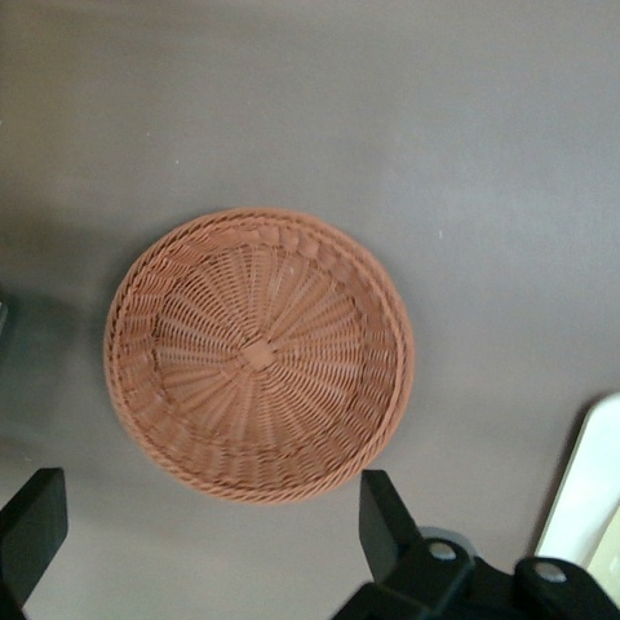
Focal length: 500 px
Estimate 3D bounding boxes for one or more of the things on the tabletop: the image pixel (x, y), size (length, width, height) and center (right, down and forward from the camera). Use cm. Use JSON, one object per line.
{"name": "round wicker basket", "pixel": [252, 354], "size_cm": [28.3, 28.3, 5.8], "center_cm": [-5.2, 4.6, 49.7]}

